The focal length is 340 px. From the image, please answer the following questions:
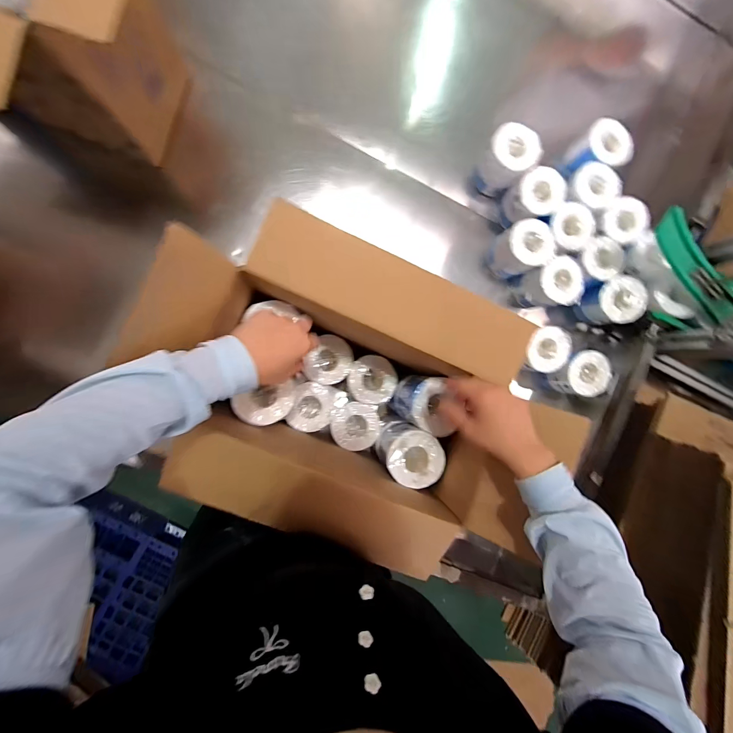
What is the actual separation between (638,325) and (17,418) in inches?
41.08

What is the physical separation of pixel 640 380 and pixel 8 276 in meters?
1.37

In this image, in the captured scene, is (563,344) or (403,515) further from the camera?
(563,344)

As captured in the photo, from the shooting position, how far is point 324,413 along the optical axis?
0.65 m

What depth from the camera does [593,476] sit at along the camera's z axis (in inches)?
27.16

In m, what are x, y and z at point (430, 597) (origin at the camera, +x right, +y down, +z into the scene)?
(0.177, 0.637, 0.945)

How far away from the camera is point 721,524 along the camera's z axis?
46.7cm

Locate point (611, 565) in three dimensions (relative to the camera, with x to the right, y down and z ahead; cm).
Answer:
(24.3, 19.7, 33.9)

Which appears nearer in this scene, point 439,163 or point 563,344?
point 563,344

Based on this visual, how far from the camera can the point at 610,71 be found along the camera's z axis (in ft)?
3.60

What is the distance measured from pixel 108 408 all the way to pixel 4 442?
61 millimetres

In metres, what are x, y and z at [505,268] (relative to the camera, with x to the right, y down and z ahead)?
(0.316, -0.223, 0.776)

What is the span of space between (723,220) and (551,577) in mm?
1417

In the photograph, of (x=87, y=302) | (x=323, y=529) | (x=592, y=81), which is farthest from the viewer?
(x=592, y=81)

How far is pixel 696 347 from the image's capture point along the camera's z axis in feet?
2.22

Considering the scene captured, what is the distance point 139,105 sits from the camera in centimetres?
59.8

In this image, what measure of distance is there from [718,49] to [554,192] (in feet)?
2.05

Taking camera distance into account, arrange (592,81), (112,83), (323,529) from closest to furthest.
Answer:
(323,529), (112,83), (592,81)

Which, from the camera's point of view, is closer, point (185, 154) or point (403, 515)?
point (403, 515)

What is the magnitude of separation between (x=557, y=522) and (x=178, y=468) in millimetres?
431

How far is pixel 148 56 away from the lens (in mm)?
575

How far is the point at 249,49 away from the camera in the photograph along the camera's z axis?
2.381ft

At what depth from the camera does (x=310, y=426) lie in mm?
648
